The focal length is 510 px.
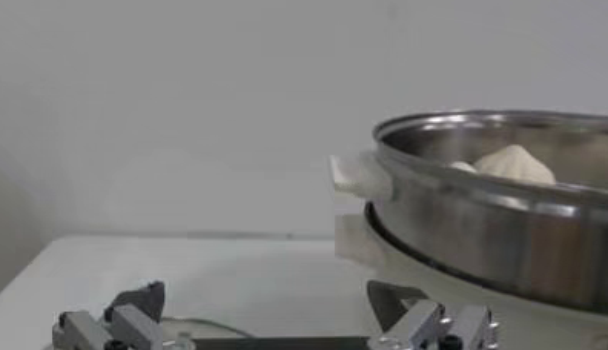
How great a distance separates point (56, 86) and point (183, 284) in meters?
0.34

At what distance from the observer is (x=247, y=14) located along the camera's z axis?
67.6cm

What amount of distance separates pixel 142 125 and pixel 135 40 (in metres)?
0.12

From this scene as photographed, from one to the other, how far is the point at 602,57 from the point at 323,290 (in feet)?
1.61

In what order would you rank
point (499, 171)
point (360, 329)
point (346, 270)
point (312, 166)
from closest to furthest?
point (499, 171)
point (360, 329)
point (346, 270)
point (312, 166)

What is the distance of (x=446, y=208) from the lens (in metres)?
0.34

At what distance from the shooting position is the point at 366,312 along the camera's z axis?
0.58 metres

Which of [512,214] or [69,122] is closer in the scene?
[512,214]

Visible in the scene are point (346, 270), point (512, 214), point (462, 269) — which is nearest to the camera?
point (512, 214)

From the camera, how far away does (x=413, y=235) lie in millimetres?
372

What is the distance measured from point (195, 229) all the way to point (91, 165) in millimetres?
185

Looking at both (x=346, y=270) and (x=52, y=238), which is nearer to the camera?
(x=346, y=270)

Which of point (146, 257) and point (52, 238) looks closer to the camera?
point (146, 257)

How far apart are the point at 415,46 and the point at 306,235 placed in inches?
12.20

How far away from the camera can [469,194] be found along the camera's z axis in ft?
1.07

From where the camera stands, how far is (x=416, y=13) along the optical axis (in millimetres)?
690

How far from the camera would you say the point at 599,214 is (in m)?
0.30

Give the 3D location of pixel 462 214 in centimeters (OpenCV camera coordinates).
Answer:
(9.9, 2.5, 33.3)

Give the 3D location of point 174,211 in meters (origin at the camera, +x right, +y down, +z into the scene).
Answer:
(-0.198, 0.055, 0.750)

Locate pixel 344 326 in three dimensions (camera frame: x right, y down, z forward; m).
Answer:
(0.042, 0.162, 0.551)

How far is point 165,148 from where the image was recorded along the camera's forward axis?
722mm

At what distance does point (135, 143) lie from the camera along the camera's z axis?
0.72 metres

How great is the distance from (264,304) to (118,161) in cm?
31.8
